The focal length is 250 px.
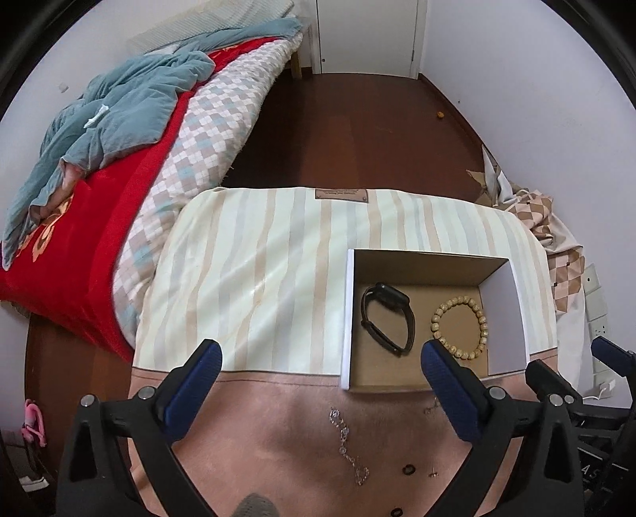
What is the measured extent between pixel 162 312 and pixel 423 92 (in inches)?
83.95

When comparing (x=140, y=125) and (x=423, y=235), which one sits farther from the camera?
(x=140, y=125)

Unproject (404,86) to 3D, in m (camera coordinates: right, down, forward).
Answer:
(0.681, -1.477, 1.463)

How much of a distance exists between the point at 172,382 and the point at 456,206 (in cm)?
38.4

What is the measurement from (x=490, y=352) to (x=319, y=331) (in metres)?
0.202

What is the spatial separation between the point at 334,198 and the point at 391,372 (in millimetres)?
230

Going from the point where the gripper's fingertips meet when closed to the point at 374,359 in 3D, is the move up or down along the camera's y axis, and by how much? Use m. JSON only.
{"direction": "down", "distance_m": 0.057}

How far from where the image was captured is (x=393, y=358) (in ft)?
0.766

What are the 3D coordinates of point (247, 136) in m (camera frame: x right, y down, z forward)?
(-0.177, -0.327, 0.513)

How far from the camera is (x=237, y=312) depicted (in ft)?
0.841

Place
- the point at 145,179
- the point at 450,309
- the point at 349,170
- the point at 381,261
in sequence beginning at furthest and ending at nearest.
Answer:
the point at 349,170, the point at 145,179, the point at 450,309, the point at 381,261

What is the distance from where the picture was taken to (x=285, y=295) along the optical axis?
0.255 metres

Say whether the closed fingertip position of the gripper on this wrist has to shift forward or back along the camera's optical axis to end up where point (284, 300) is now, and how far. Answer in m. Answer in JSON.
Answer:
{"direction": "forward", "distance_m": 0.122}

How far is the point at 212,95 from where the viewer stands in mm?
485

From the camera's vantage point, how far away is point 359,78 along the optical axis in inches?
60.05

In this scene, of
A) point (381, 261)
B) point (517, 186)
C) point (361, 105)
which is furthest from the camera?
point (361, 105)

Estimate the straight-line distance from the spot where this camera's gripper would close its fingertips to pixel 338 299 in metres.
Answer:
0.134

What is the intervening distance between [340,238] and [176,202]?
27.6cm

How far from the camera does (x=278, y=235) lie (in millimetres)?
300

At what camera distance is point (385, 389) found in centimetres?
19.0

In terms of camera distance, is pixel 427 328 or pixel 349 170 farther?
pixel 349 170

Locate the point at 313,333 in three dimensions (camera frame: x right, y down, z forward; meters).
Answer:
(-0.007, 0.067, 0.249)

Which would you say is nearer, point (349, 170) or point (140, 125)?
point (140, 125)

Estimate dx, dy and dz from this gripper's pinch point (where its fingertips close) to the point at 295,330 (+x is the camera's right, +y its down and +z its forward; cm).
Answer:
(-2.5, 2.8, 11.8)

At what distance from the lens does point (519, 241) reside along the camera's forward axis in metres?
0.277

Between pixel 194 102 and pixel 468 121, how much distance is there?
57.57 inches

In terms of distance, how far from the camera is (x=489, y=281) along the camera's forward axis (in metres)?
0.236
